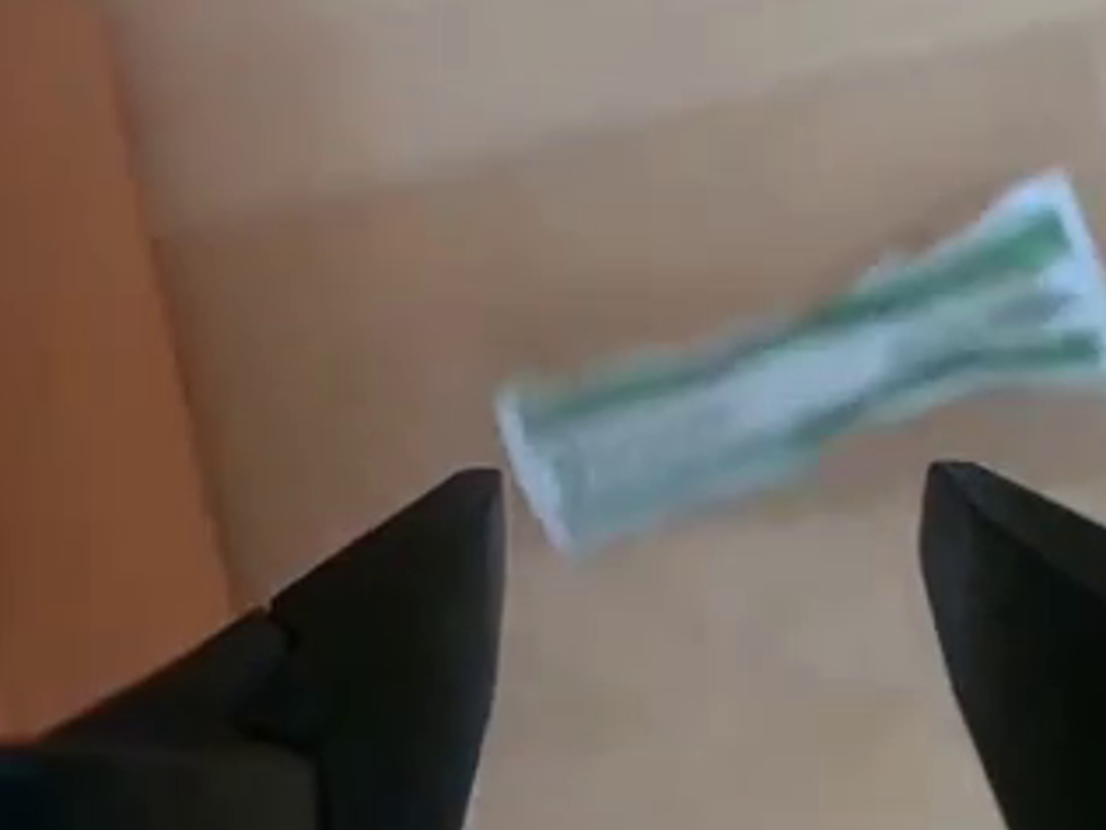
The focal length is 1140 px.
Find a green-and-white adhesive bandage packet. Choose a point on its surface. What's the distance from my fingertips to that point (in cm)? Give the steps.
Where the fingertips would meet: pixel (710, 507), depth: about 10.9 cm
Green-and-white adhesive bandage packet: pixel (677, 429), depth: about 17.2 cm
Ahead = object depth - fingertip depth = 17.2 - 10.9 = 6.3 cm
Right of the fingertips: about 0.1 cm
Down from the fingertips: about -0.1 cm
Total distance = sqrt(ahead^2 + right^2 + down^2) = sqrt(6.3^2 + 0.1^2 + (-0.1)^2) = 6.3 cm
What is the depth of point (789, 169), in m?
0.16
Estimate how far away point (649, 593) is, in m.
0.18
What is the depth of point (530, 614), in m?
0.18
